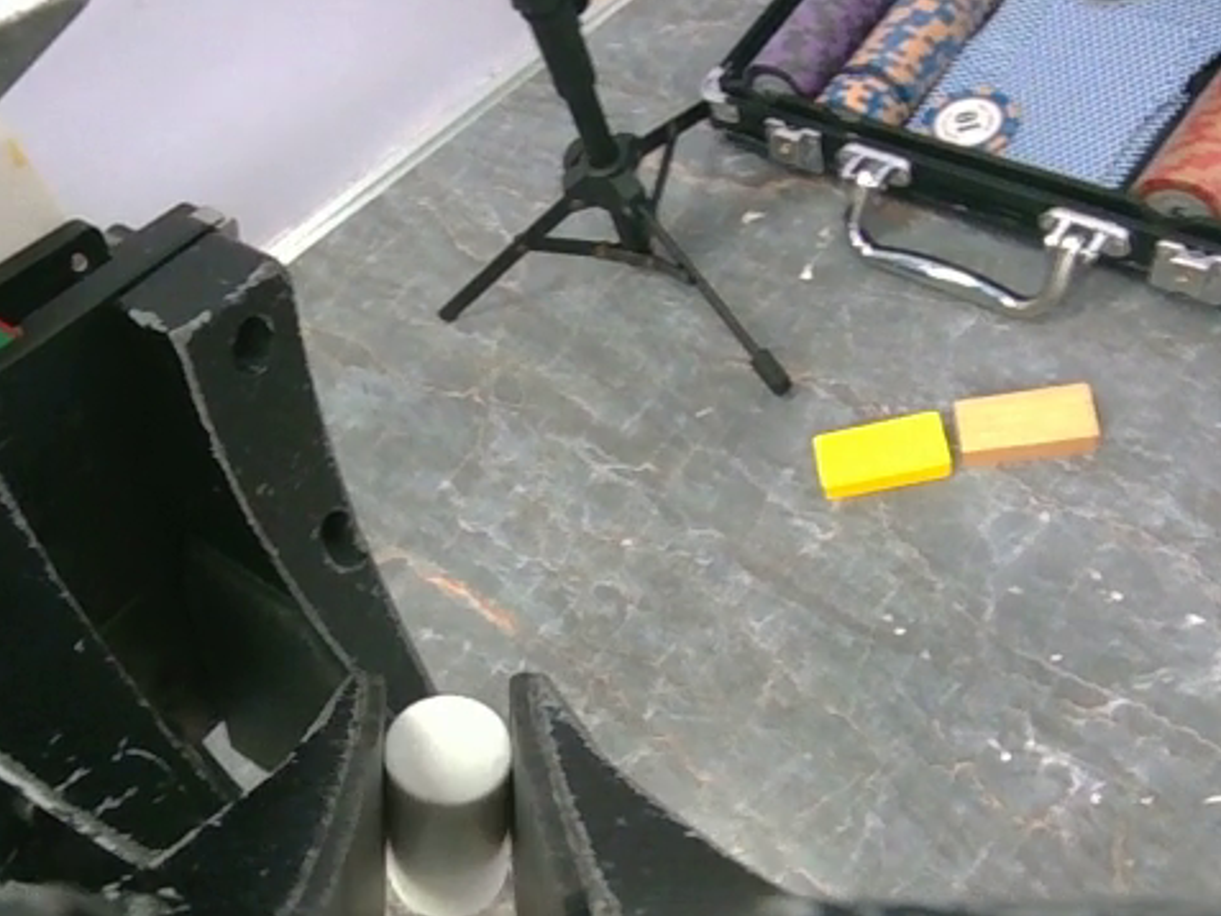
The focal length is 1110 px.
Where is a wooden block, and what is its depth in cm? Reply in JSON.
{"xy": [1030, 426], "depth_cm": 43.7}
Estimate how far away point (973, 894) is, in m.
0.387
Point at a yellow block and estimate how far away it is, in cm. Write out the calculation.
Position in the image: (886, 454)
Opposite edges: (817, 469), (945, 443)
Span in pixels = √((945 − 817)² + (469 − 443)²) = 131 px
Physical span ≈ 5.1 cm
Depth = focal length × physical span / span in pixels = 1110 × 5.1 / 131 = 43.2 cm
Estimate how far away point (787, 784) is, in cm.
42.6
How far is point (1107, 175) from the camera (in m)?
0.455
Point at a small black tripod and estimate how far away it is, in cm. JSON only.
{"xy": [607, 190], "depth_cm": 49.6}
